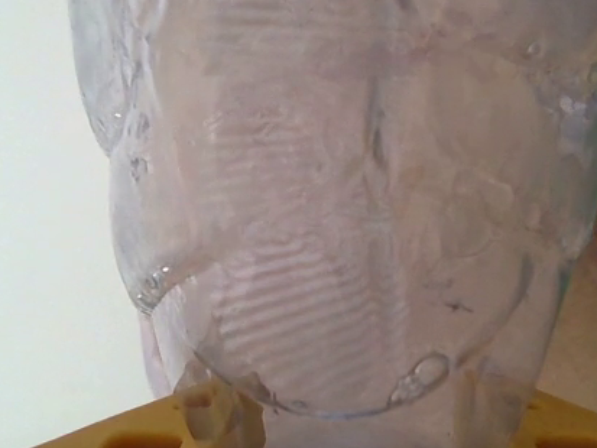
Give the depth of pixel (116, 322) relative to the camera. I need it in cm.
The depth is 53.9 centimetres.
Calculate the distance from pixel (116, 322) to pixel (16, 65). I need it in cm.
About 26.1 centimetres apart.
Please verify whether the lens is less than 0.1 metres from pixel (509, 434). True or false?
True
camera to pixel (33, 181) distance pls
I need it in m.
Around 0.410 metres.
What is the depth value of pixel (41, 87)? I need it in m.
Somewhere near 0.371 metres.
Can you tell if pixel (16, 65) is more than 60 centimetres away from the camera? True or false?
False
